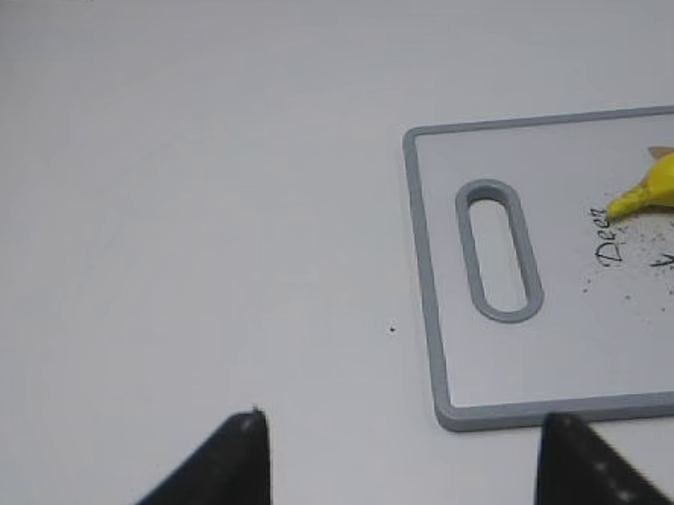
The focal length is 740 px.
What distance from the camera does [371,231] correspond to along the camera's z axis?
0.462 m

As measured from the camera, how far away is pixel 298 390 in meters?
0.393

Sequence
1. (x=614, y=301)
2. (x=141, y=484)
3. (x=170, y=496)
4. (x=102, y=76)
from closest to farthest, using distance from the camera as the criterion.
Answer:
(x=170, y=496)
(x=141, y=484)
(x=614, y=301)
(x=102, y=76)

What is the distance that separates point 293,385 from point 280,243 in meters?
0.102

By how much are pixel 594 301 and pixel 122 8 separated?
1.545ft

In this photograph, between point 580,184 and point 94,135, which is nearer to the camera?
point 580,184

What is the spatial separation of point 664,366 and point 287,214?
240mm

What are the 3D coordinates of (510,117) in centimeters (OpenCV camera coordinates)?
(12.2, -9.5, 51.8)

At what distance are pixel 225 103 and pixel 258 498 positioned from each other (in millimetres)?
475

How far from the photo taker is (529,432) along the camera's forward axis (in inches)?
14.33

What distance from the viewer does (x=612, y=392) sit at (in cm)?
36.7

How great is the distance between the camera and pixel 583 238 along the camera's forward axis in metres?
0.433

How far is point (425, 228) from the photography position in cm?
45.4

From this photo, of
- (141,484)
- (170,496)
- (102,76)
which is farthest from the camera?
(102,76)

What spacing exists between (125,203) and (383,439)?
0.240m

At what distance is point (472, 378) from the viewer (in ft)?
1.246

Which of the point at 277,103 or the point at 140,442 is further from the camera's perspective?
the point at 277,103

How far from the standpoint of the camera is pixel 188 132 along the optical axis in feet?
1.770

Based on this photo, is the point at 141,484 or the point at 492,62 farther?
the point at 492,62

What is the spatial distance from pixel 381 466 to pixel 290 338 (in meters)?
0.092

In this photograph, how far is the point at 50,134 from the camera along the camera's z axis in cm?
55.2

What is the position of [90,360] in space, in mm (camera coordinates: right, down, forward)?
(-134, 59, 419)

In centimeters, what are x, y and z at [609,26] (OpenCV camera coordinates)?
(21.3, -17.7, 57.7)
